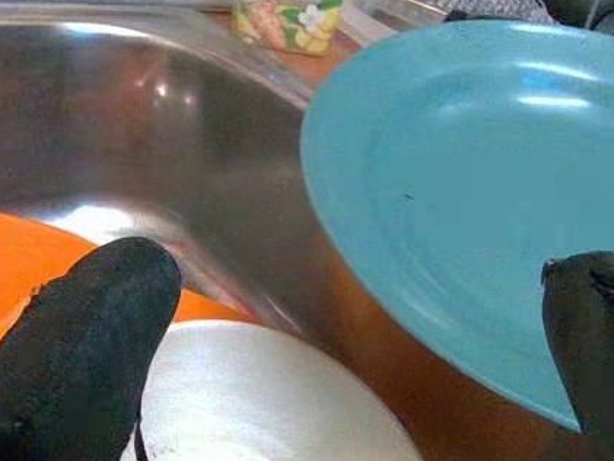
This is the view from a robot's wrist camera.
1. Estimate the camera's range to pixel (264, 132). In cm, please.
36.8 cm.
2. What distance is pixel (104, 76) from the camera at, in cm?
36.7 cm from the camera.
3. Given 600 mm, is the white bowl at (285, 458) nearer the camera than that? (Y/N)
Y.
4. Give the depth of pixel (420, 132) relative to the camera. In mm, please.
I'd say 252 mm.
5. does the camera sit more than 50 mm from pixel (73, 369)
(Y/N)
Y.
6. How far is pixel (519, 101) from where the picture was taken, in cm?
28.2 cm from the camera.
